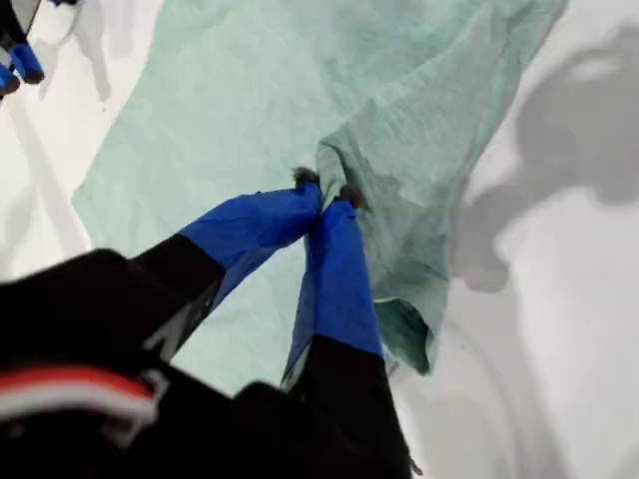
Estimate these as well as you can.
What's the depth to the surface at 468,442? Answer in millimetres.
approximately 245 millimetres
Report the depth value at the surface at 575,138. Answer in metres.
approximately 0.220 metres
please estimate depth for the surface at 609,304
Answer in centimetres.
approximately 21.2 centimetres
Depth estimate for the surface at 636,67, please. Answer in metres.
approximately 0.206 metres
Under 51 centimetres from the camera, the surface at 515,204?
yes
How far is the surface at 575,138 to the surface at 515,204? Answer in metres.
approximately 0.038 metres
